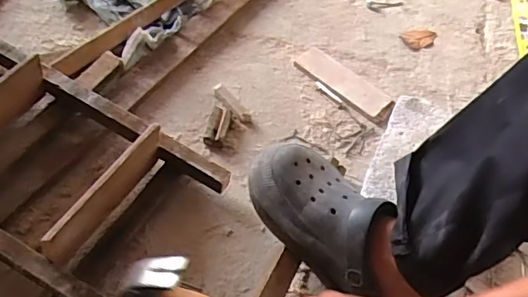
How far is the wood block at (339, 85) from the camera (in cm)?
85.1
